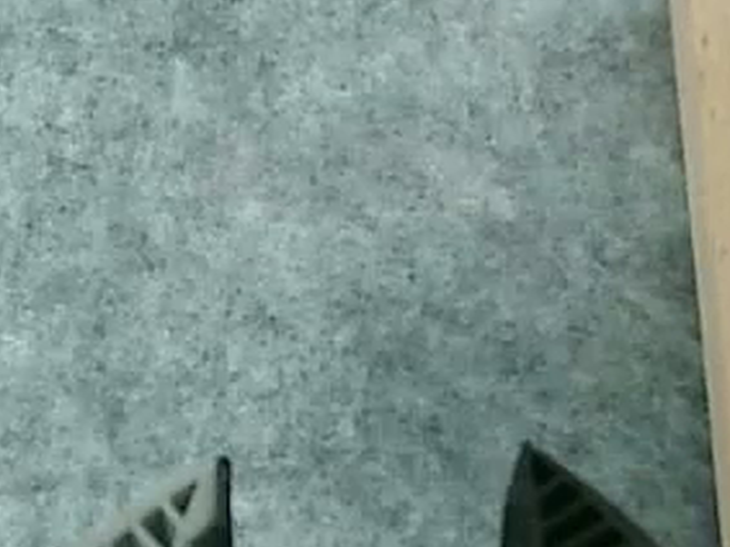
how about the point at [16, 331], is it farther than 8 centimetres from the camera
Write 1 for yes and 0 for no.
1
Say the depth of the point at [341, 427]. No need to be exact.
The point at [341, 427] sits about 17 centimetres away.
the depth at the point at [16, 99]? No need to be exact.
18 centimetres.
